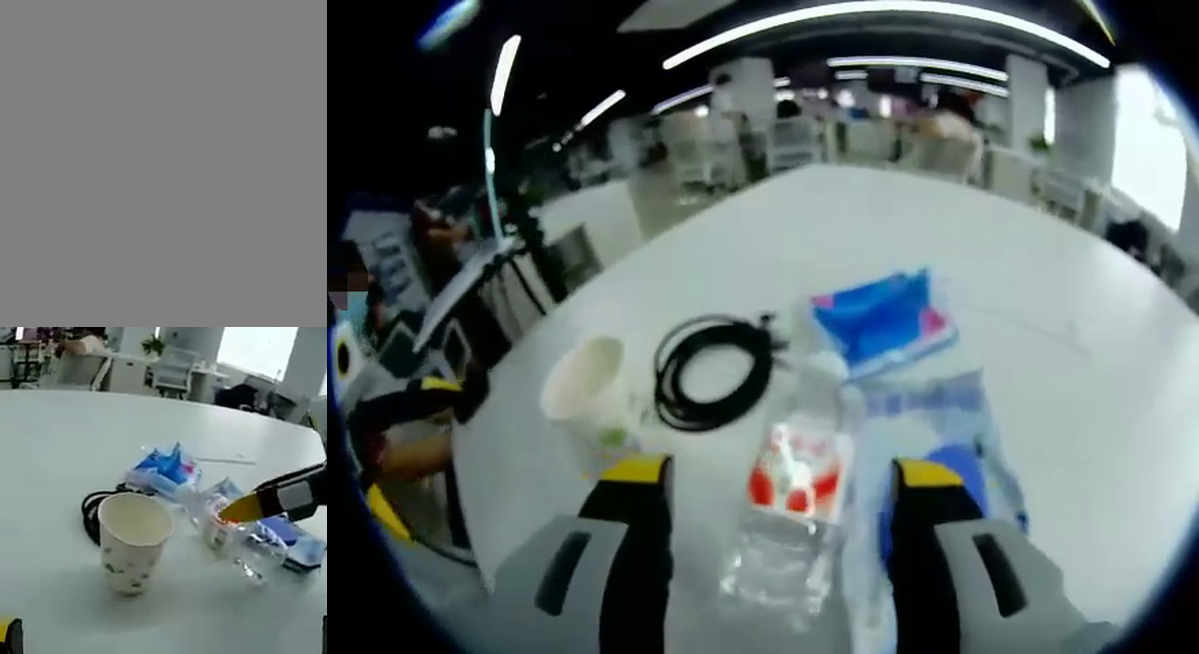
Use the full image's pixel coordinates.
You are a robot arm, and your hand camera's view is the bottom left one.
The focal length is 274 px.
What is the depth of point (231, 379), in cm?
339.8
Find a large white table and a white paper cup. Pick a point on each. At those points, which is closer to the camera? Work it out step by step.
Large white table: at (22, 445), depth ≈ 48.2 cm
White paper cup: at (135, 545), depth ≈ 21.2 cm
Comparison: 21.2 < 48.2
Answer: white paper cup
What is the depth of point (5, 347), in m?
3.592
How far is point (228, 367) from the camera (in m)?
3.852
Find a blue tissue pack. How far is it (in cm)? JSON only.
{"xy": [164, 469], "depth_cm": 44.2}
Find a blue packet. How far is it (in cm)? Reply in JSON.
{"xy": [296, 546], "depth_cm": 37.7}
